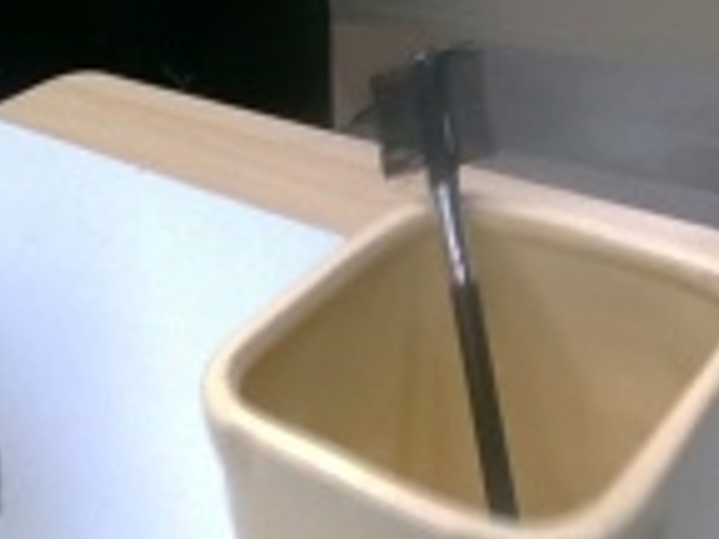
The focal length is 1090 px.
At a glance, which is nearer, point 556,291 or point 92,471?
point 556,291

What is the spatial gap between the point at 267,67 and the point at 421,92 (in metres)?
1.267

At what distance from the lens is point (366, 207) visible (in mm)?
485

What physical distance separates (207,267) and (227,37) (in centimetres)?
108.9

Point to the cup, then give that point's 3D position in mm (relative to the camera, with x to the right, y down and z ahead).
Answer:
[491, 531], at (19, 36, 151)

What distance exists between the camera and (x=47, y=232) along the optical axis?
46.6 centimetres

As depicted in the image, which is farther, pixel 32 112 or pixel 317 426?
pixel 32 112

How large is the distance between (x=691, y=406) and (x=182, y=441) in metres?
0.209

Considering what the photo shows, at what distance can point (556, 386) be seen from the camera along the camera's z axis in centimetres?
23.3

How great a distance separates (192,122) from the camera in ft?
1.935

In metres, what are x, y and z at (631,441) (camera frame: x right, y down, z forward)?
(0.057, 0.036, 0.226)

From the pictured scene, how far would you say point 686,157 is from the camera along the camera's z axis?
157.5cm

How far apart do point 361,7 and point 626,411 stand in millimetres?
1611

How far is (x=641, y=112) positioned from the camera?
1572 millimetres

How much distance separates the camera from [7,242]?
1.517 feet

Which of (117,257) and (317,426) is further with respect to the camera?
(117,257)

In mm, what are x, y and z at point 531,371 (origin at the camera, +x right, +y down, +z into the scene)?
(38, 22, 234)

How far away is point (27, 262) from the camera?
44.7 cm
